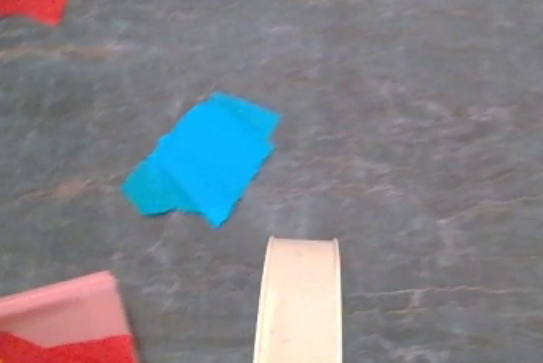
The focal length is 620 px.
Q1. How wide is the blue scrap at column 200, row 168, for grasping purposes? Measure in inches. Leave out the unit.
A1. 2.2

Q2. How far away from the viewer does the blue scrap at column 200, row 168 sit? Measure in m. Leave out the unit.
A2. 0.344

